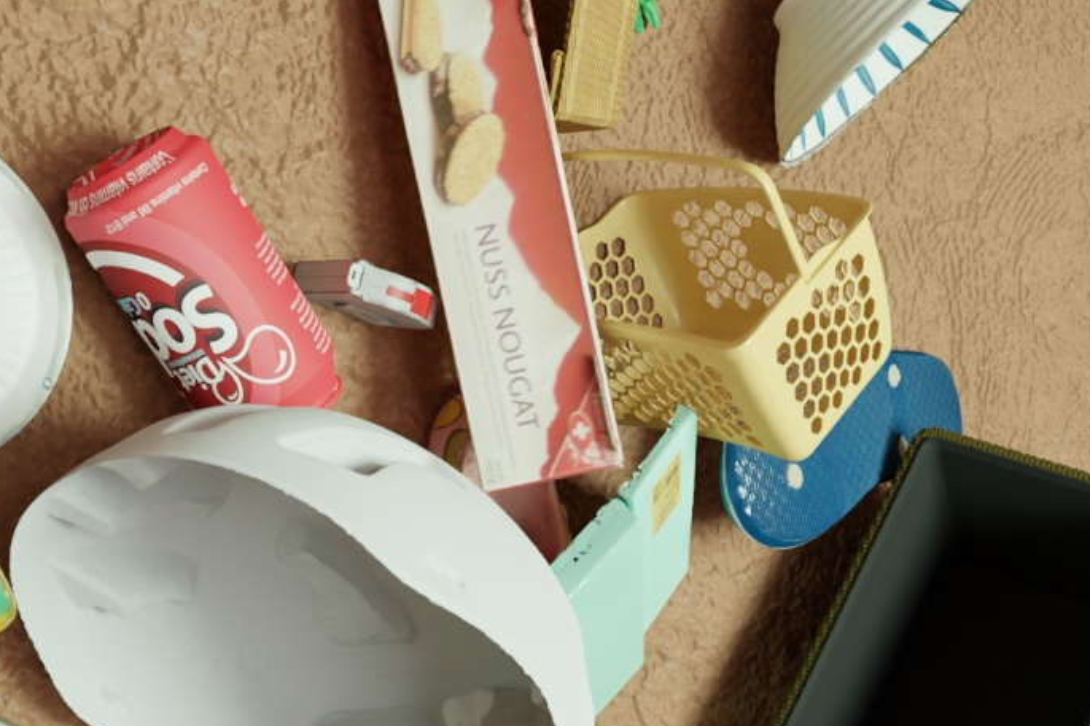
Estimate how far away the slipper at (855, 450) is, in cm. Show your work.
Edges: (728, 515), (956, 388)
True span across the line of sight ≈ 17.0 cm
Apparent span = √((956 − 728)² + (515 − 388)²) = 261 px
Focal length ≈ 1460 px
Distance = focal length × true span ÷ apparent span = 1460 × 17.0 ÷ 261 = 95.1 cm
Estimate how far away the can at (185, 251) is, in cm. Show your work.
Edges: (143, 136), (319, 408)
True span across the line of sight ≈ 15.2 cm
Apparent span = √((319 − 143)² + (408 − 136)²) = 324 px
Distance = focal length × true span ÷ apparent span = 1460 × 15.2 ÷ 324 = 68.5 cm
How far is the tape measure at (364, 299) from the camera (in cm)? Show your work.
Edges: (293, 267), (434, 321)
True span across the line of sight ≈ 7.7 cm
Apparent span = √((434 − 293)² + (321 − 267)²) = 151 px
Distance = focal length × true span ÷ apparent span = 1460 × 7.7 ÷ 151 = 74.5 cm
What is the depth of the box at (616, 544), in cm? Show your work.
Edges: (688, 409), (596, 711)
True span across the line of sight ≈ 17.8 cm
Apparent span = √((688 − 596)² + (711 − 409)²) = 316 px
Distance = focal length × true span ÷ apparent span = 1460 × 17.8 ÷ 316 = 82.2 cm
